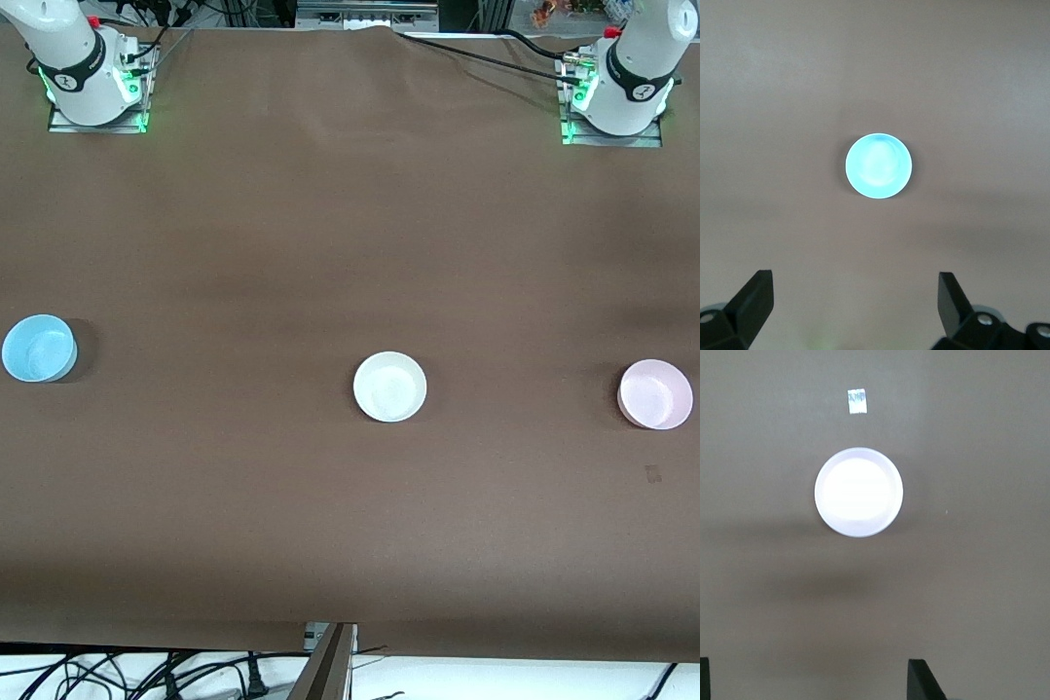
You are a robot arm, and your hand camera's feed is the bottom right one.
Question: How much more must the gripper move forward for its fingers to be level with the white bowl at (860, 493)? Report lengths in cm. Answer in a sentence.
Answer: The remaining forward travel before the fingers are even with the white bowl at (860, 493) is 33.3 cm.

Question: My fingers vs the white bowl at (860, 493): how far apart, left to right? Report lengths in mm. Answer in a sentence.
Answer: The side offset from the fingertips to the white bowl at (860, 493) works out to 52 mm right.

